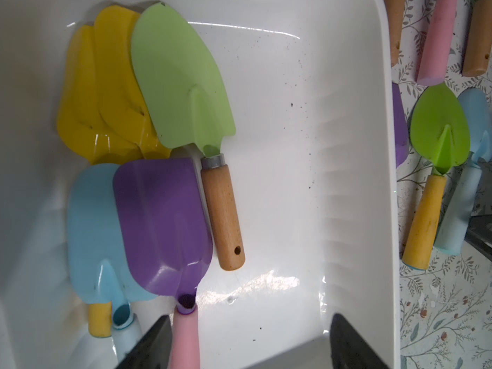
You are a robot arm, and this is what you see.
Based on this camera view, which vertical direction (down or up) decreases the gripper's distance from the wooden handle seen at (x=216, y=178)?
Up.

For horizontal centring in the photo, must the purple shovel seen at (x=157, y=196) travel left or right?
Right.

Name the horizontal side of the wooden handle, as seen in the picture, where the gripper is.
Right.

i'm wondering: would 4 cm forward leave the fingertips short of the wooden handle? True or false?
True.

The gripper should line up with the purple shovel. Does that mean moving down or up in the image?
Up.

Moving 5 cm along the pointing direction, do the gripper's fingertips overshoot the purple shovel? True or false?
False.

